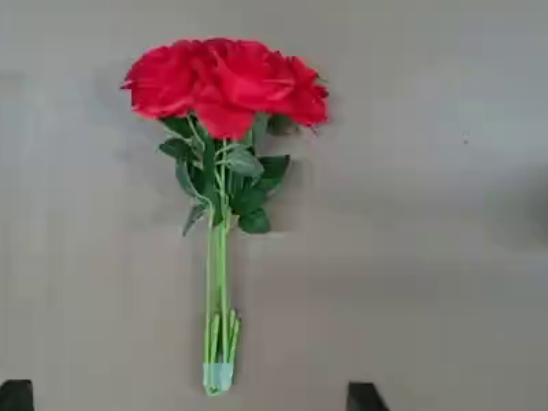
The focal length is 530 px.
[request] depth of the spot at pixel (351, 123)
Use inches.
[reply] 23.8 in
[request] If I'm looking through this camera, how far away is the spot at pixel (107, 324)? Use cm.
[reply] 59.9 cm
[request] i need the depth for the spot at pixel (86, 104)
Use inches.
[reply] 22.7 in
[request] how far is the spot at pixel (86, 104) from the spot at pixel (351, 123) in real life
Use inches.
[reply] 11.6 in
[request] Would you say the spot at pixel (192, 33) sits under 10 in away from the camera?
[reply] nope
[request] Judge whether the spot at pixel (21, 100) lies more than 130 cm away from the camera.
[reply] nope
